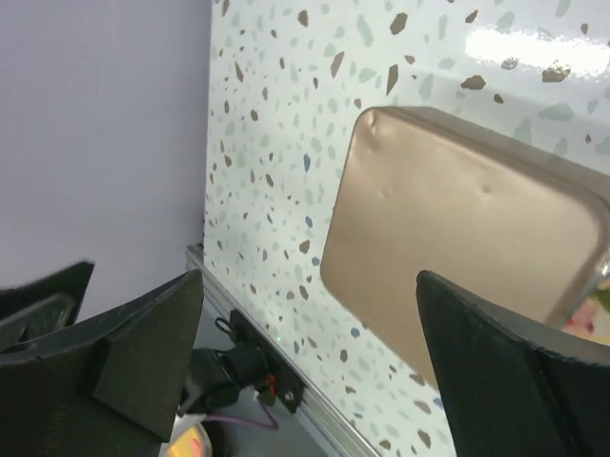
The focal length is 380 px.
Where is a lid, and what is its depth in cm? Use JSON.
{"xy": [433, 200], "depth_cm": 25.5}
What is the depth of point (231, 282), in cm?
67.3
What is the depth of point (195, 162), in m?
0.70
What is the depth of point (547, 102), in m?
0.25
